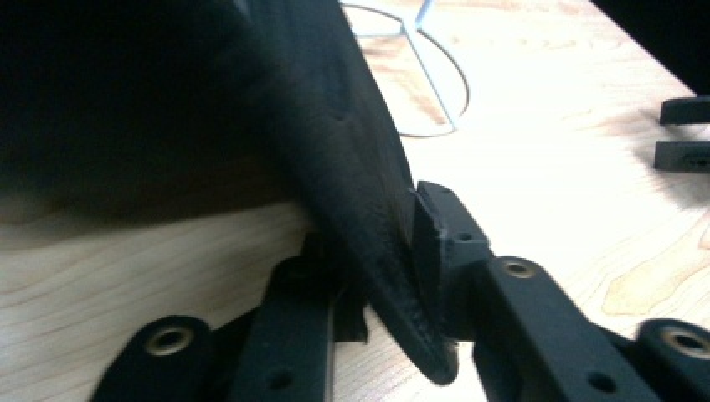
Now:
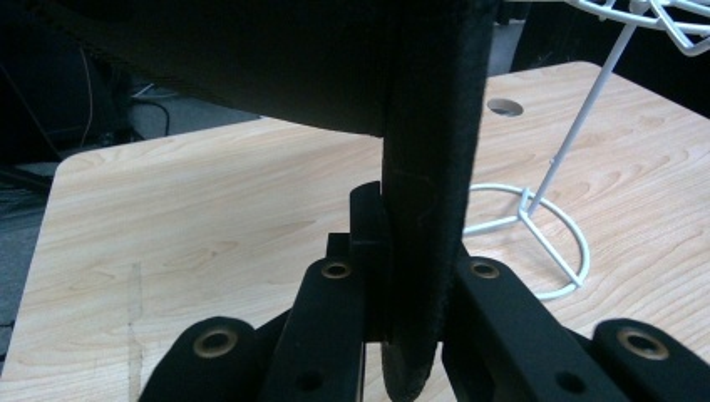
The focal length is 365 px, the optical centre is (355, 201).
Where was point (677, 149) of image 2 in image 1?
[583, 37]
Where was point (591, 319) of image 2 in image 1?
[463, 164]
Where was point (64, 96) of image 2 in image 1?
out of view
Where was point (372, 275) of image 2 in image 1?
on the gripper
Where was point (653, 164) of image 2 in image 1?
[560, 43]
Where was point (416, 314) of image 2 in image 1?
on the gripper
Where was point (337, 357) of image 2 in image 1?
on the gripper
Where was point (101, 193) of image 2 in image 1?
out of view
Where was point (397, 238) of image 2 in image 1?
on the gripper
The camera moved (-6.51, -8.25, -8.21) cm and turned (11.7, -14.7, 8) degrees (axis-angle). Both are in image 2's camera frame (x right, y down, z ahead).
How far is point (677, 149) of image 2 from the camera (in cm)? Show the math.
In image 1: (583, 37)
Lens distortion: small
Without the rotation = (583, 37) rotated by (-11.7, 14.7, -8) degrees = (686, 56)
Disparity in y = 56 - 149 = -93 px
Pixels from centre = 56 - 201 = -145 px
Depth = (focal length * move down - pixels from centre * move ahead) / disparity = (365 * (-8.25) - (-145) * (-8.21)) / (-93) = (-3011.25 - 1190.45) / (-93) = -4201.7 / (-93) = 45.2 cm
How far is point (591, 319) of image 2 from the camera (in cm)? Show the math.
In image 1: (463, 164)
Lens distortion: small
Without the rotation = (463, 164) rotated by (-11.7, 14.7, -8) degrees = (573, 216)
Disparity in y = 216 - 319 = -103 px
Pixels from centre = 216 - 201 = 15 px
Depth = (focal length * move down - pixels from centre * move ahead) / disparity = (365 * (-8.25) - 15 * (-8.21)) / (-103) = (-3011.25 - (-123.15)) / (-103) = -2888.1 / (-103) = 28.0 cm
